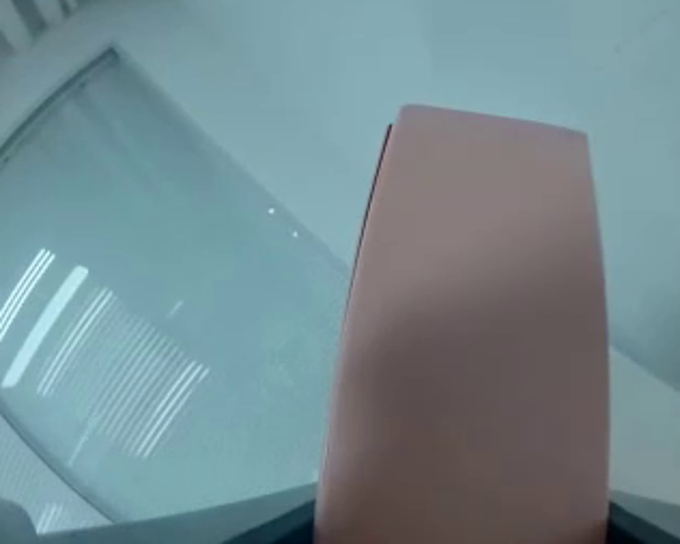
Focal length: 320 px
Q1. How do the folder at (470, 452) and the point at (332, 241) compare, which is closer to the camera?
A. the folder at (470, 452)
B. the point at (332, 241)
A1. A

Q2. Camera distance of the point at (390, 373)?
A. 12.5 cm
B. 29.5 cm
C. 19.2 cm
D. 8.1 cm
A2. D

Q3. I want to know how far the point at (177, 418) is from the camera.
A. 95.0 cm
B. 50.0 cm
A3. A

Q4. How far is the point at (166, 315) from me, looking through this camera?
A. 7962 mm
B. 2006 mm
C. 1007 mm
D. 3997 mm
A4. C

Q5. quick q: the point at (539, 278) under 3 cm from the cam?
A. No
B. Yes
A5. A

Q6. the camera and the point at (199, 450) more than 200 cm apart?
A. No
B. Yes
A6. A

